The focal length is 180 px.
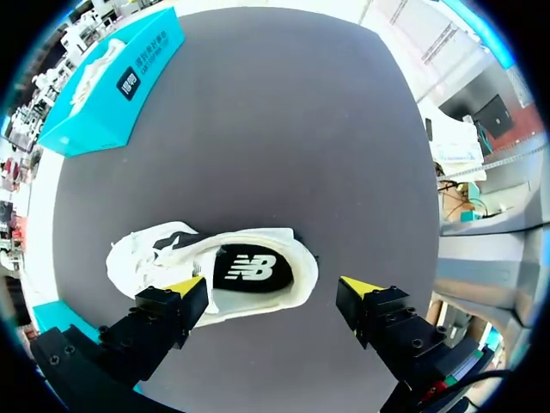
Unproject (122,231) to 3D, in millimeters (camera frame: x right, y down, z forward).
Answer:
(-255, 34, 228)

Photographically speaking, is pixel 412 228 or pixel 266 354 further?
pixel 412 228

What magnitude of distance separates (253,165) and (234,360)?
12.23 inches

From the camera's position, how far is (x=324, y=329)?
0.23 meters

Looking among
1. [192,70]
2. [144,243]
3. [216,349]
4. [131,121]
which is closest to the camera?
[144,243]

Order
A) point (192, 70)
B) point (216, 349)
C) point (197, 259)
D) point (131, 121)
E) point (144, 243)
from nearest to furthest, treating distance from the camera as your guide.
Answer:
1. point (197, 259)
2. point (144, 243)
3. point (216, 349)
4. point (131, 121)
5. point (192, 70)

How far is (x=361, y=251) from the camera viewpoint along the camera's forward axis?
9.82 inches

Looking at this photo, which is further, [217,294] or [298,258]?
[217,294]

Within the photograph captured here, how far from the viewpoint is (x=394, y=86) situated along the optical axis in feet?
1.01

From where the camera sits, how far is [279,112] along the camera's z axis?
10.63 inches

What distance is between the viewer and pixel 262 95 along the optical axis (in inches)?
10.74

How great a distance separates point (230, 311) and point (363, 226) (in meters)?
0.22

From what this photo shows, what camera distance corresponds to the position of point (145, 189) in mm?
240

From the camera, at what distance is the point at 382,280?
24.5 cm

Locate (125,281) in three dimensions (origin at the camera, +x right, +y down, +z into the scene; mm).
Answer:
(-186, 89, 158)

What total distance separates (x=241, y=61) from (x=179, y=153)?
0.24m

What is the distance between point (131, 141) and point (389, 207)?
0.48m

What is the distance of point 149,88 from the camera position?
253 mm

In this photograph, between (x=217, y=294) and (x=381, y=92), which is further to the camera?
(x=381, y=92)

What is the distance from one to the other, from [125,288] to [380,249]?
37.4 cm

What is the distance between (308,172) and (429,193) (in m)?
0.27

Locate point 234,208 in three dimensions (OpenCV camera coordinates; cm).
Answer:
(-5.4, -0.3, 24.5)

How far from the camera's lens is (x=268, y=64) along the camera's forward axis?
28.6 centimetres
